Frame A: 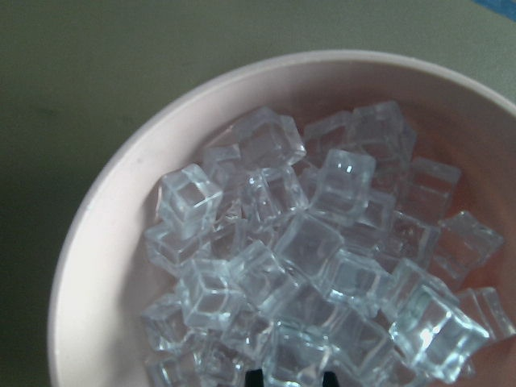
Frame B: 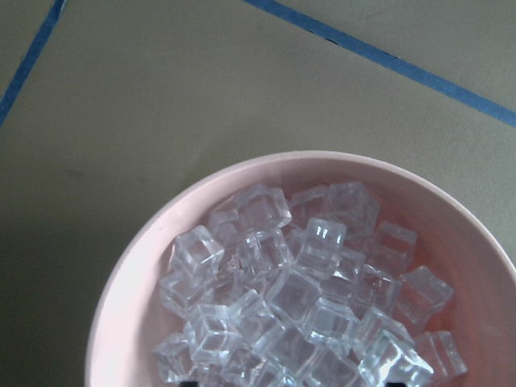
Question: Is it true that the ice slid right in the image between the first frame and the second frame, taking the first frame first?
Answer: Yes.

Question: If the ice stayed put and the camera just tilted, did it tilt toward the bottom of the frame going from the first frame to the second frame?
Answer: No.

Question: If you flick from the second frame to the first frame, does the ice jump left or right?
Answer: Left.

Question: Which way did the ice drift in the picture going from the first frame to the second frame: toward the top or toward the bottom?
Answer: Toward the bottom.

